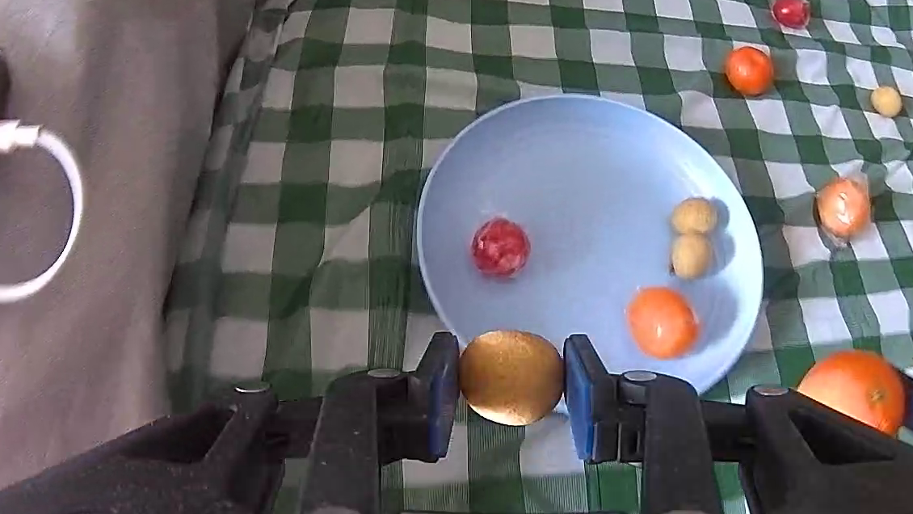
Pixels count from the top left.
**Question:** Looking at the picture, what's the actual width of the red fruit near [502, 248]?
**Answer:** 3.0 centimetres

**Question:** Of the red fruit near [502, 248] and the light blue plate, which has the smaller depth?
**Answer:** the red fruit

